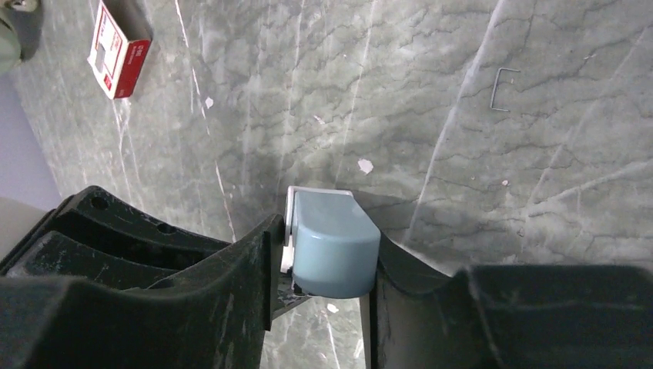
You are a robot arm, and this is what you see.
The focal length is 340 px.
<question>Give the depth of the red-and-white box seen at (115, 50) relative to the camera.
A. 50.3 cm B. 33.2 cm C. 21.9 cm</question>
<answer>C.</answer>
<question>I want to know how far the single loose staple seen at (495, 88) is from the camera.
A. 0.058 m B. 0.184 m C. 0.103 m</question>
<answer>C.</answer>
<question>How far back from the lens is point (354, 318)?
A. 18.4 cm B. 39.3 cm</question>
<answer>A.</answer>
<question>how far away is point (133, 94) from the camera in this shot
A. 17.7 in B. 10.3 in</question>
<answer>B.</answer>
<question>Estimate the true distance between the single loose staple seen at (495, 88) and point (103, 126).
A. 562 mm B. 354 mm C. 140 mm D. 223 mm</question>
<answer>B.</answer>
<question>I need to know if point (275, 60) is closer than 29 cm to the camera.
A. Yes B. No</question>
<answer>A.</answer>
